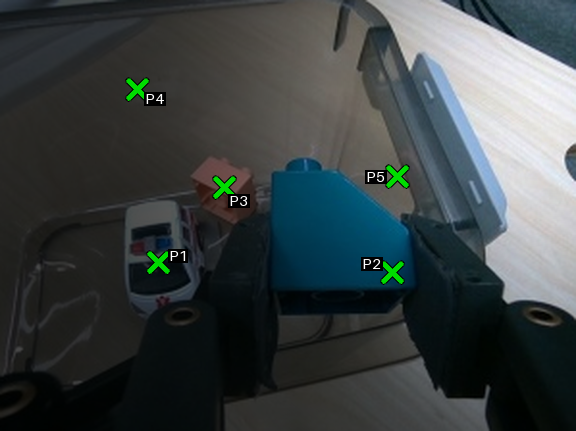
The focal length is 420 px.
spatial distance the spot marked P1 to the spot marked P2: 160 mm.
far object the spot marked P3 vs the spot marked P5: The spot marked P3.
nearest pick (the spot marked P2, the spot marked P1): The spot marked P2.
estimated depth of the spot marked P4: 220 mm.
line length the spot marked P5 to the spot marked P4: 142 mm.
